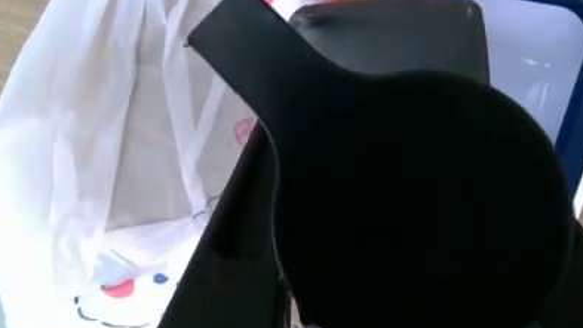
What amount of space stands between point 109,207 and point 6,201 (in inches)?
2.28

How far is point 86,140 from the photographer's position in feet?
1.030

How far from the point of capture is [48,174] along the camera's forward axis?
0.976 feet

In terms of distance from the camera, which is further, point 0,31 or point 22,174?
point 0,31

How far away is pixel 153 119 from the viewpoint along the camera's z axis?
0.989 ft

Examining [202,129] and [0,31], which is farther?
[0,31]

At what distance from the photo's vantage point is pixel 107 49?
1.036 feet

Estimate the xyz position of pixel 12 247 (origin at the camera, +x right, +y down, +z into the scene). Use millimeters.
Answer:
(-145, 43, 267)

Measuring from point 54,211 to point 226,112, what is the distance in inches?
4.48

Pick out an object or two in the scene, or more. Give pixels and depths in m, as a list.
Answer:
- bag (123, 166): 0.317 m

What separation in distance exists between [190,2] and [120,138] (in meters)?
0.095

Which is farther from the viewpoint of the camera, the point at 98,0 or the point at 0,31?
the point at 0,31

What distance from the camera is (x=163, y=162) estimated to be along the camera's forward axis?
305mm

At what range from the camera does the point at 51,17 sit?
1.044 ft

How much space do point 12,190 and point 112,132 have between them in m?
0.062

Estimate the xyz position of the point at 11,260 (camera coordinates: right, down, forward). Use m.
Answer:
(-0.143, 0.049, 0.264)

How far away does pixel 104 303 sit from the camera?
20.3 centimetres

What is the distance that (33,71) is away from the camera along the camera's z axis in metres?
0.312
